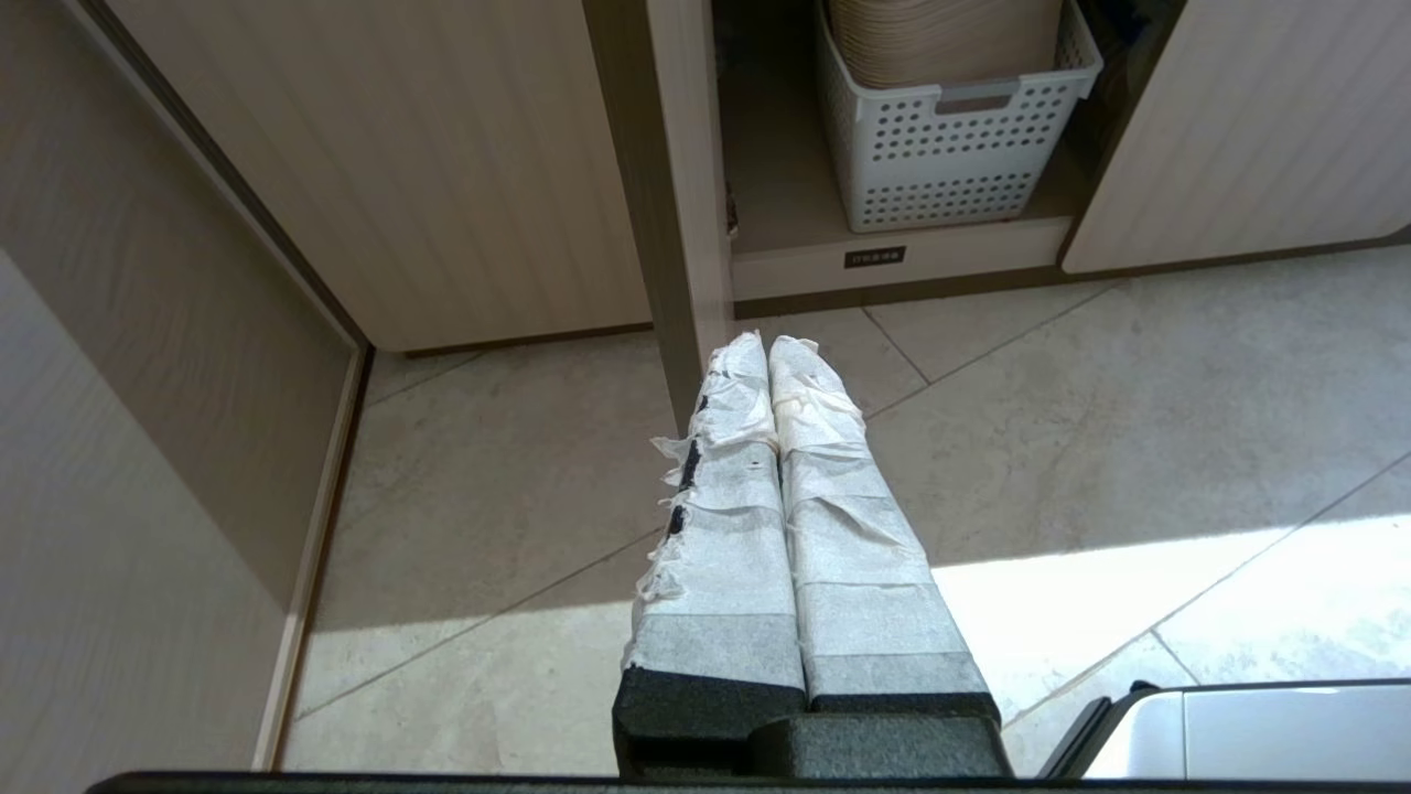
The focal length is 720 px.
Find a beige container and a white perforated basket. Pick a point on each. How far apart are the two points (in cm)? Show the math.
Beige container: pixel (913, 42), depth ≈ 69.0 cm
White perforated basket: pixel (938, 161), depth ≈ 78.8 cm
Gap in the image plane ≈ 10.0 cm
Depth gap = 78.8 − 69.0 = 9.8 cm
Total distance = √(gap in the image plane² + depth gap²) = √(10.0² + 9.8²) = 14.0 cm
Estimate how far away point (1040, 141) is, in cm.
77.7
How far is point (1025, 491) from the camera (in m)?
0.767
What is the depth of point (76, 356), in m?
0.509
